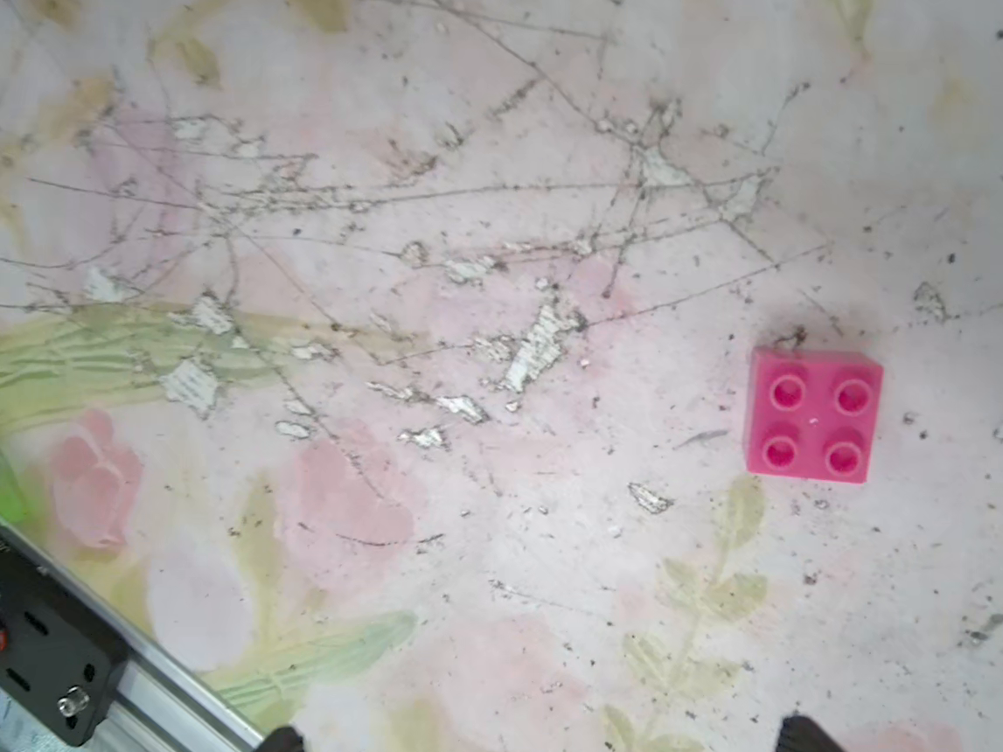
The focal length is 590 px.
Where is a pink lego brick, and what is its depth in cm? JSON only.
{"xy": [814, 414], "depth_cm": 16.2}
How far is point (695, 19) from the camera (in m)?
0.16
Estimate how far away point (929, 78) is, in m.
0.15
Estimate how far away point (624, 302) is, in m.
0.19
